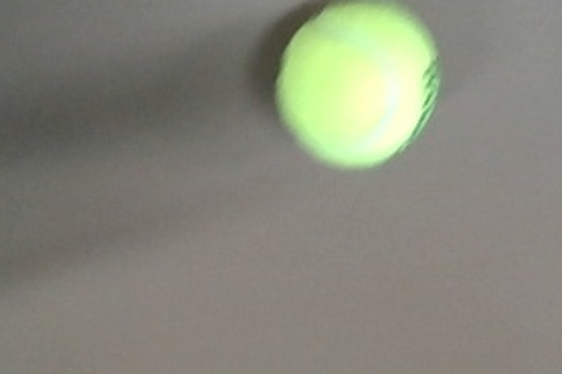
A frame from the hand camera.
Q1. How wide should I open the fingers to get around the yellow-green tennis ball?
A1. Roughly 71 millimeters.

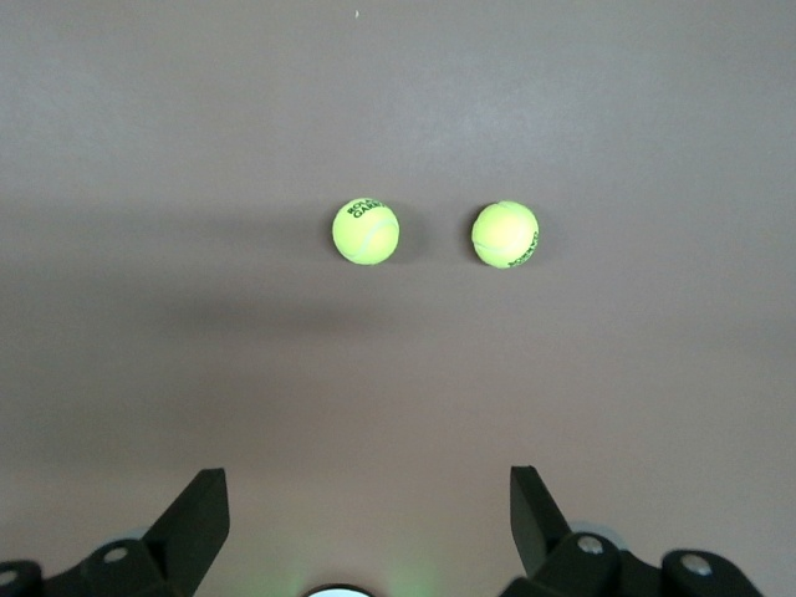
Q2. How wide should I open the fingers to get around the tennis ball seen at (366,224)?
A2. Roughly 65 millimeters.

